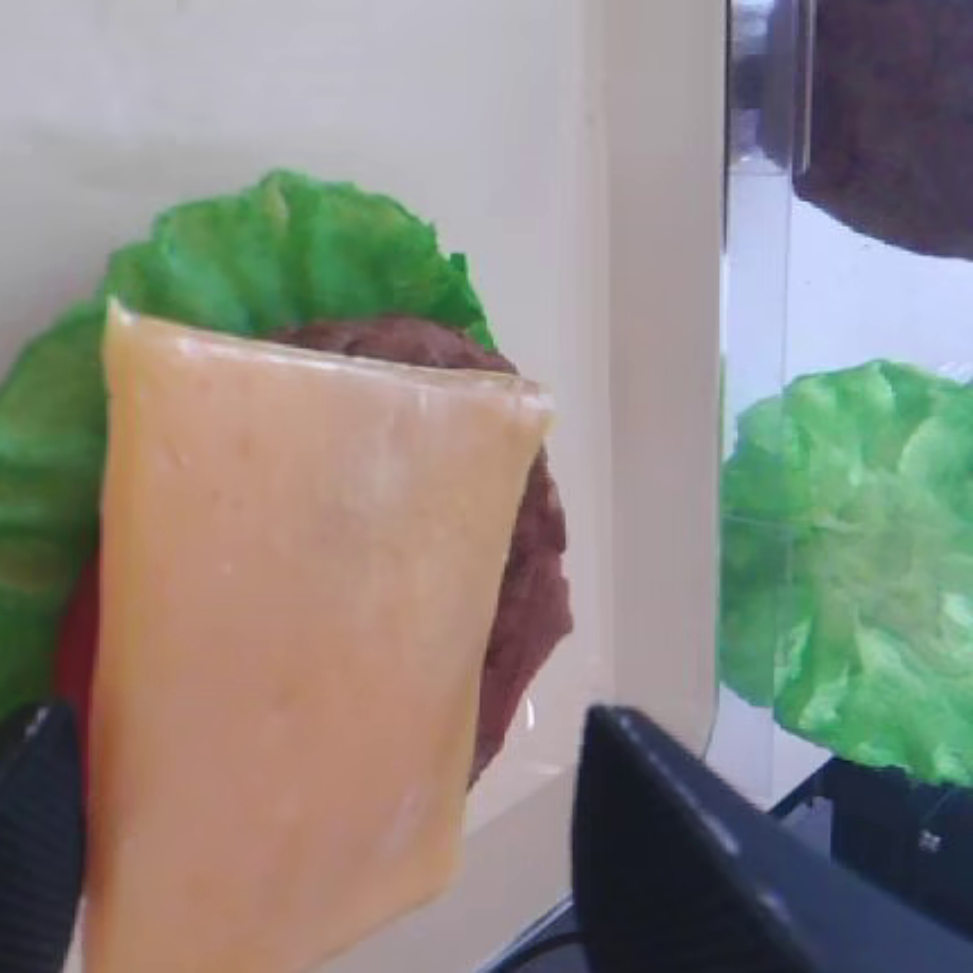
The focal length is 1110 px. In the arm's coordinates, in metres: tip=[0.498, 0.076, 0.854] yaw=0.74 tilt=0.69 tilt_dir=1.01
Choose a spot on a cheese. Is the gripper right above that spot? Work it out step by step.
Cheese: at (288, 682)
Where the gripper would land: (269, 717)
Gap right in the image ≈ 0.003 m
Gap up in the image ≈ 0.003 m
Image right, in the arm's axes = (cos(yaw), sin(yaw)) = (cos(0.74), sin(0.74)) = (0.738, 0.674)
Image up, in the arm's axes = (-sin(yaw), cos(yaw)) = (-0.674, 0.738)
Move = gap right × image right + gap up × image up = 0.003 × (0.738, 0.674) + 0.003 × (-0.674, 0.738) = (0.000, 0.004) m
New position = tip + move = (0.498, 0.076) + (0.000, 0.004) = (0.498, 0.080) m
Length of the move = √(0.000² + 0.004²) = 0.004 m
Lined up (within 0.02 m)? 0.004 < 0.02, so yes
